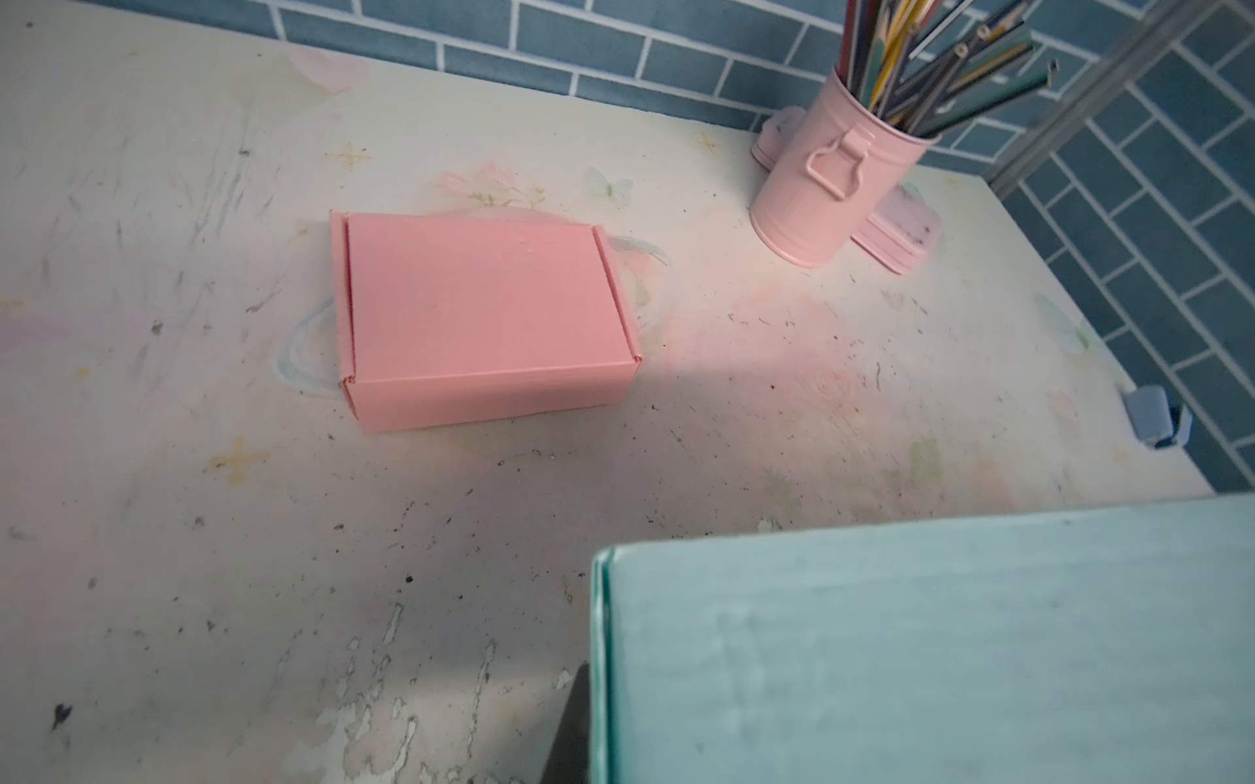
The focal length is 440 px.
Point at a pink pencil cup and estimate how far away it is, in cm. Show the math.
Location: (847, 159)
Opposite edges: (786, 148), (874, 208)
Size in the image = sqrt((874 - 786)^2 + (208 - 148)^2) = 107 px
Real size ≈ 8.6 cm
Depth = focal length * real size / size in the image = 440 * 8.6 / 107 = 35.4 cm
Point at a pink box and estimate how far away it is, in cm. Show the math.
Location: (485, 322)
Opposite edges: (337, 323), (625, 302)
Size in the image = sqrt((625 - 337)^2 + (323 - 302)^2) = 289 px
Real size ≈ 15.4 cm
Depth = focal length * real size / size in the image = 440 * 15.4 / 289 = 23.4 cm
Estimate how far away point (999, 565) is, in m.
0.074
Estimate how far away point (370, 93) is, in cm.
34.8
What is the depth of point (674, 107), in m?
0.484
